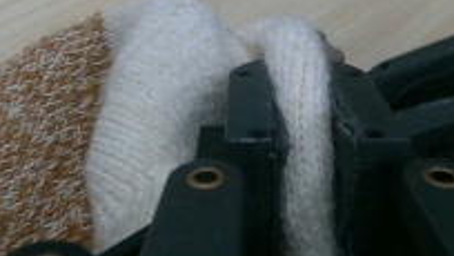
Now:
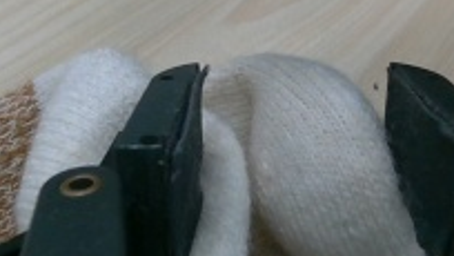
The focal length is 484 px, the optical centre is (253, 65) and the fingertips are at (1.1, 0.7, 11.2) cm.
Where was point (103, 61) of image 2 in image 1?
[183, 13]
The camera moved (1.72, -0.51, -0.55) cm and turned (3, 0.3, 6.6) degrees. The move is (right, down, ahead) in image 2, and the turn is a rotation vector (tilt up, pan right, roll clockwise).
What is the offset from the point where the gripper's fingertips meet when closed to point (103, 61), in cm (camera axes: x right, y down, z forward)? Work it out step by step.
Match in image 1: (183, 13)
Lens distortion: small
Corrected for the turn = (183, 13) rotated by (-3, -0.3, -6.6) degrees = (177, 47)
Parallax in x = 177 − 103 = 74 px
Pixels from centre = 177 − 253 = -76 px
Depth = (focal length × move right − pixels from centre × move ahead) ÷ parallax = (484 × 1.72 − (-76) × (-0.55)) ÷ 74 = (832.48 − 41.8) ÷ 74 = 790.68 ÷ 74 = 10.7 cm
Right of the camera = (x − centre x) × depth ÷ focal length = (103 − 253) × 10.7 ÷ 484 = -3.3 cm
Down from the camera = (y − centre y) × depth ÷ focal length = (61 − 65) × 10.7 ÷ 484 = -0.1 cm
Offset = (right, down, depth) − fingertips = (-3.3, -0.1, 10.7) − (1.1, 0.7, 11.2) = (-4.4, -0.8, -0.5) cm
Between the fingers? maybe
